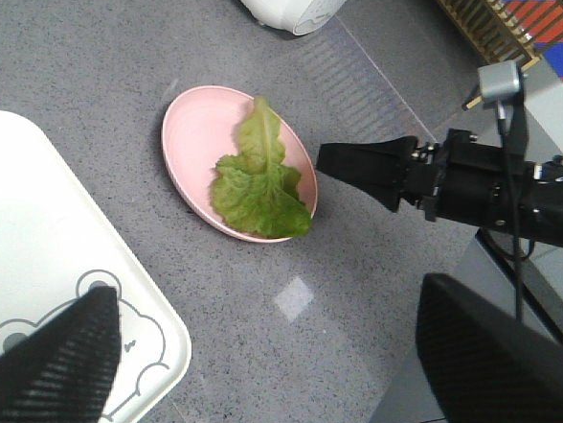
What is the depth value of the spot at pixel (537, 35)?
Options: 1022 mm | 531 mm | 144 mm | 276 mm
1022 mm
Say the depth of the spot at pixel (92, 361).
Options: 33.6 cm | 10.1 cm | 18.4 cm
10.1 cm
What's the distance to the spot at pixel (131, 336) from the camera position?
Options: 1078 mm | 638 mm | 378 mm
378 mm
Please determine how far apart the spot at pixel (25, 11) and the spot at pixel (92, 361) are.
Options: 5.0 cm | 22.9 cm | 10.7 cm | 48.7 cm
48.7 cm
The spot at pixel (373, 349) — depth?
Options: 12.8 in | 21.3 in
21.3 in
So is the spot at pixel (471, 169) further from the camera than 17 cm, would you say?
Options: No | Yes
Yes
